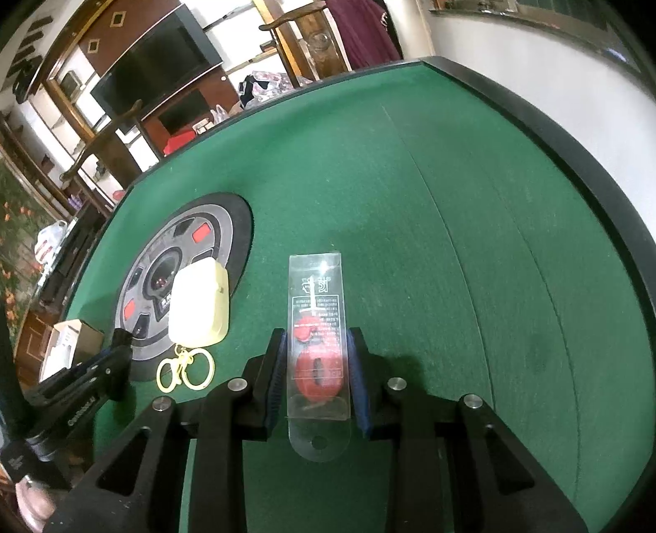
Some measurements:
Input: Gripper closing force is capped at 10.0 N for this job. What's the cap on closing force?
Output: 10.0 N
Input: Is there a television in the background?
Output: Yes, a TV is mounted on the wall at the upper left.
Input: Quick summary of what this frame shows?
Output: A black gripper is closed around a clear plastic case with a red item inside, over a green table that also holds a cream-colored object with a yellow ring and a round gray and black device, with a TV and chairs in the background.
Input: Estimate the camera's range to the point located at (316,354). Round it.
Output: about 12 cm
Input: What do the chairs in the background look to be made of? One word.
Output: Wood
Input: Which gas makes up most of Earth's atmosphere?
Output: Nitrogen
